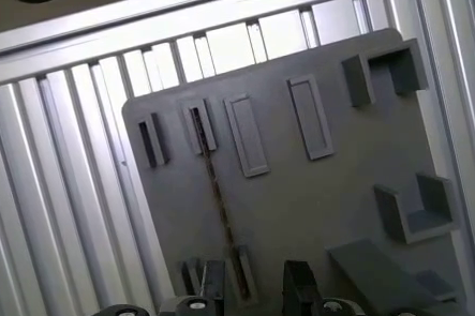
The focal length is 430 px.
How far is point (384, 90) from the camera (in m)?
0.300
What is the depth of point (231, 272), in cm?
29.9
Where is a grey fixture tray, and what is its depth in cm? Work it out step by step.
Position in the image: (316, 138)
Edges: (160, 242), (432, 166)
Size in the image = √((432 - 160)² + (242 - 166)²) = 282 px
Real size ≈ 20.4 cm
Depth = focal length · real size / size in the image = 430 · 20.4 / 282 = 31.1 cm
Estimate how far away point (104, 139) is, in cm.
30.9
